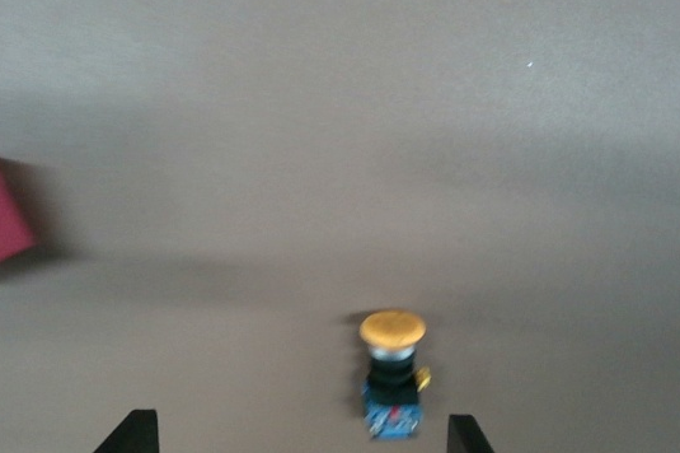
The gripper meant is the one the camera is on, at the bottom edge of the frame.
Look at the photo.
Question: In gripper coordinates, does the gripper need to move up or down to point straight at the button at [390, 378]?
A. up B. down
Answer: B

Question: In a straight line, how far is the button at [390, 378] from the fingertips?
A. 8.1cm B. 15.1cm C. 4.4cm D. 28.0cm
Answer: B

